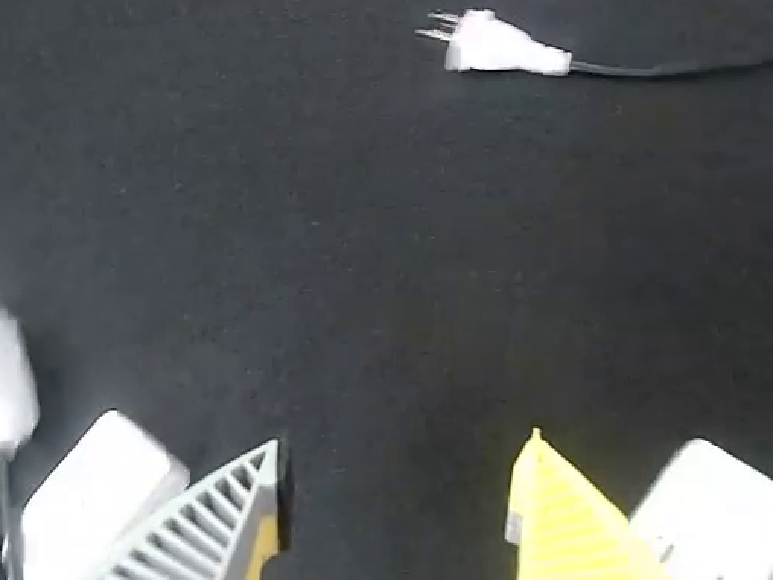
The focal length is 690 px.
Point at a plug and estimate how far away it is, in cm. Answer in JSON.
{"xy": [483, 43], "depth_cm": 26.0}
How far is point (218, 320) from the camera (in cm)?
23.9
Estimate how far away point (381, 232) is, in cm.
24.1
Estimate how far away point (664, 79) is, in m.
0.25
